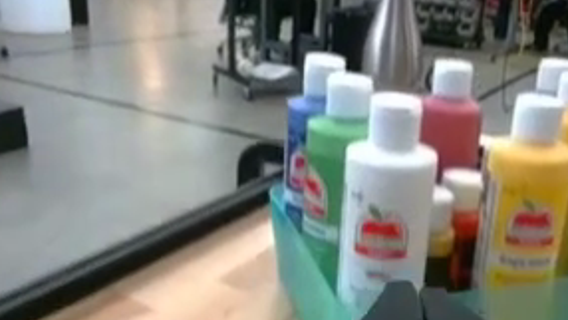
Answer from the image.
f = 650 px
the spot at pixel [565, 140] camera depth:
0.416 m
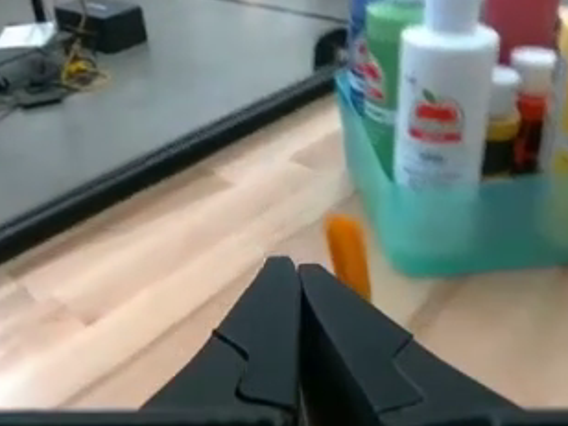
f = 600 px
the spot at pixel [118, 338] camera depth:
0.333 m
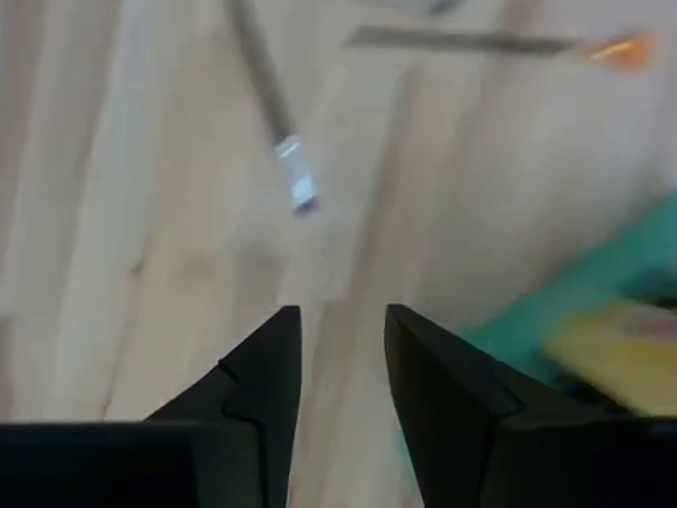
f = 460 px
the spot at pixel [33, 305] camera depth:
0.281 m
